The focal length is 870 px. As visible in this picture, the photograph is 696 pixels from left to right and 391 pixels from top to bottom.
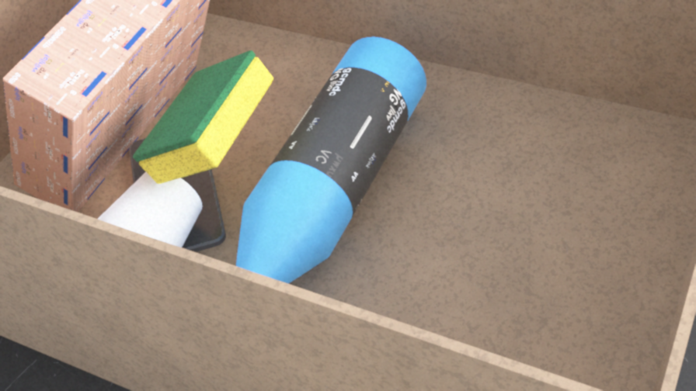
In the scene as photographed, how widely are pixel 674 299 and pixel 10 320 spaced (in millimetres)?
482

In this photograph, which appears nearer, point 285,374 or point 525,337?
point 285,374

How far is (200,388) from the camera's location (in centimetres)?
56.4

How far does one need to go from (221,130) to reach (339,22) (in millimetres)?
247

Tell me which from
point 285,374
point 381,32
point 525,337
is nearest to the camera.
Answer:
point 285,374

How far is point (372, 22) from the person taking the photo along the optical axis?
81.7cm

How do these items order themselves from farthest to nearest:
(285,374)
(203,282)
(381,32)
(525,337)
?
(381,32) > (525,337) > (285,374) > (203,282)

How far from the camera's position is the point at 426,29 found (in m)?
0.79

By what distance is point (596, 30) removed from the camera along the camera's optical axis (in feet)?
2.34

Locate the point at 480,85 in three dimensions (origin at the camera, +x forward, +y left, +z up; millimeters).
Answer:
(794, -120, 100)

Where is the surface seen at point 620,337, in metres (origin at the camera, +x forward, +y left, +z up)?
(0.614, -0.191, -0.100)

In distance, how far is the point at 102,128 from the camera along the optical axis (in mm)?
691

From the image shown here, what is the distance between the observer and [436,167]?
0.74 metres

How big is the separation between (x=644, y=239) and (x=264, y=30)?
0.43m

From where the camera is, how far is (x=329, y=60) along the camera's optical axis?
841mm

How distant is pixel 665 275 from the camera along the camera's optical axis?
2.107ft

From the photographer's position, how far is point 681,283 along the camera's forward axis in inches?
25.04

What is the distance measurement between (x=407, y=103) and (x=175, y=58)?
0.699 ft

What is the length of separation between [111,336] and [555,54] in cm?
43.4

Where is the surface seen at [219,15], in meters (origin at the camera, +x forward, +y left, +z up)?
(0.906, 0.133, 0.187)

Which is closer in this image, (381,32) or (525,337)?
(525,337)

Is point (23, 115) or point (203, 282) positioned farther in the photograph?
point (23, 115)

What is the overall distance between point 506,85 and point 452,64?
0.184 ft
